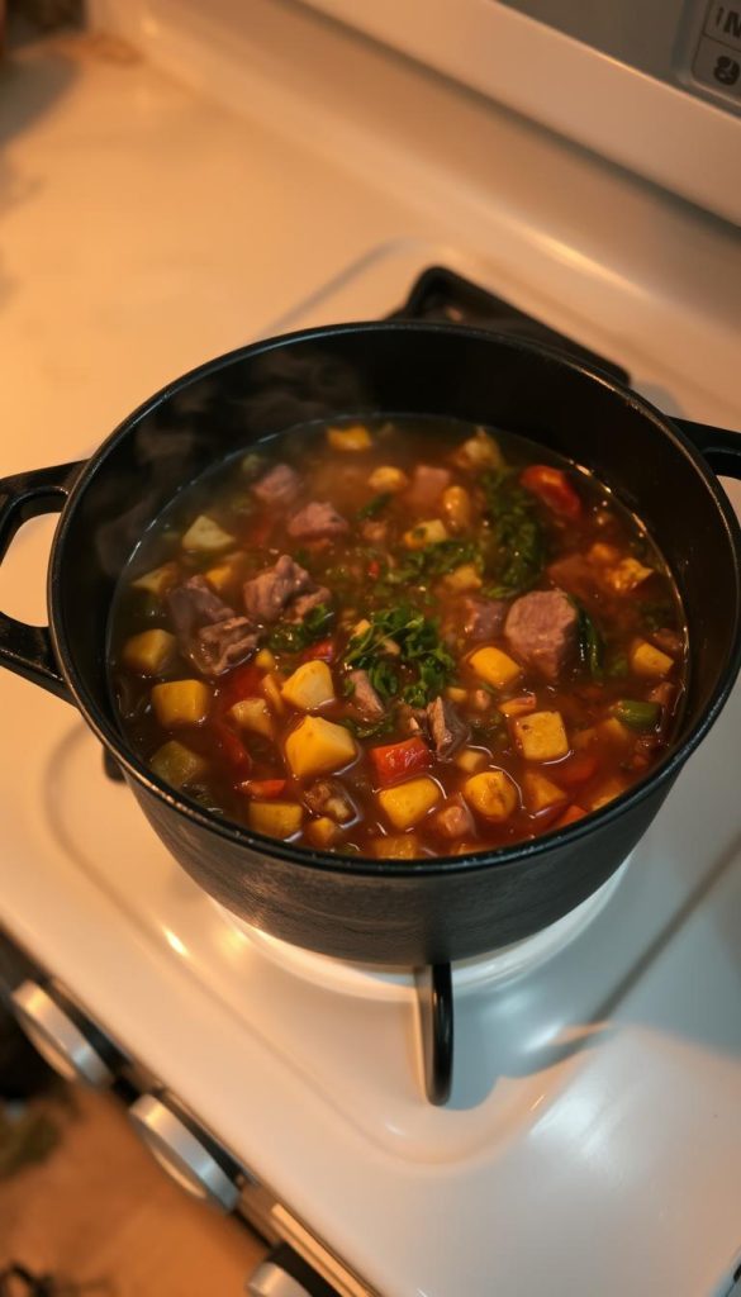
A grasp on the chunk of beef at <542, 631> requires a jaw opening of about three centimetres.
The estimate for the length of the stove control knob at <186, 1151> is five centimetres.
